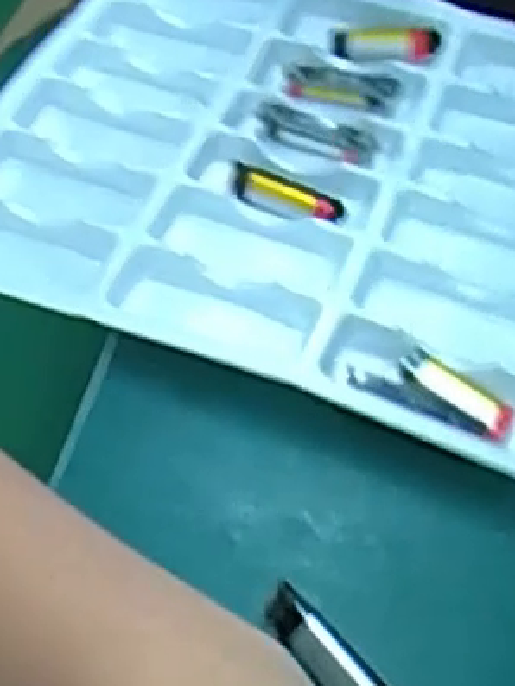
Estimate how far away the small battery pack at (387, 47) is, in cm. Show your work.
Opposite edges: (332, 44), (441, 44)
Real size ≈ 6.6 cm
Apparent size = 441 − 332 = 109 px
Focal length ≈ 1060 px
Depth = focal length × real size / apparent size = 1060 × 6.6 / 109 = 64.2 cm
